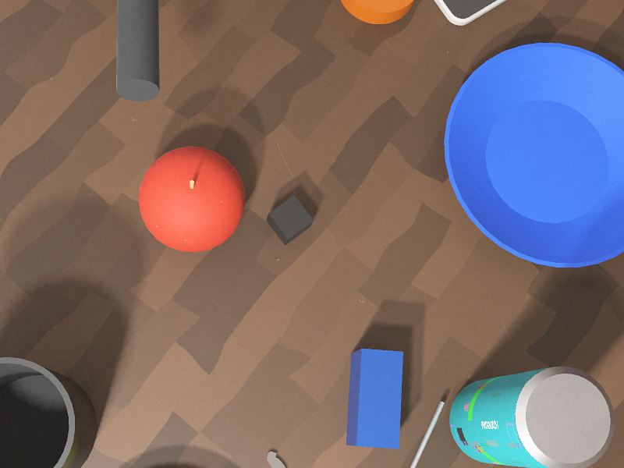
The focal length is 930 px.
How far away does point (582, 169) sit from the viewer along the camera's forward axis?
2.107ft

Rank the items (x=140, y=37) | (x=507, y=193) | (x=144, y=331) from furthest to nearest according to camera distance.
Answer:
(x=507, y=193) > (x=144, y=331) > (x=140, y=37)

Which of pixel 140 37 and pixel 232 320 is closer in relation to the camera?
pixel 140 37

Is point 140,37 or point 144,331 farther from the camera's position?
point 144,331

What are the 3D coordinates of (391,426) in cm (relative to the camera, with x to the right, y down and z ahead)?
(4.8, 11.5, 55.4)

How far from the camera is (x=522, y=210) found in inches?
24.82

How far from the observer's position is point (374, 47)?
0.646 m

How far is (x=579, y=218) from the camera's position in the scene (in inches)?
24.94

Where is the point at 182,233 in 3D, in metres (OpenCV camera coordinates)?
(-0.077, 0.000, 0.552)

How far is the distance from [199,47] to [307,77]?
0.251 ft

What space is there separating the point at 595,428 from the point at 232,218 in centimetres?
23.9

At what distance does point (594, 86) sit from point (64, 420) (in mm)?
418

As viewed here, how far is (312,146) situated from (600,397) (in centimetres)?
25.5

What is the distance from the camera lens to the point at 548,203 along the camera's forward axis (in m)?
0.634

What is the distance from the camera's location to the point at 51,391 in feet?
1.864

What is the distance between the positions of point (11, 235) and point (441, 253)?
0.280 m

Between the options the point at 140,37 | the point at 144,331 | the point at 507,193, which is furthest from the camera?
the point at 507,193

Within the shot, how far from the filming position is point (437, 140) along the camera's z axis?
2.092 feet

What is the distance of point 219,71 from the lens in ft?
2.063

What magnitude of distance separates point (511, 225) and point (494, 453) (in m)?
0.162

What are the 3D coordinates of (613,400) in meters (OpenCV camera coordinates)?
(0.200, 0.111, 0.615)

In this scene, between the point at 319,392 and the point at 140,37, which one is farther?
the point at 319,392

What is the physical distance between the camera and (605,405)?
0.475 metres
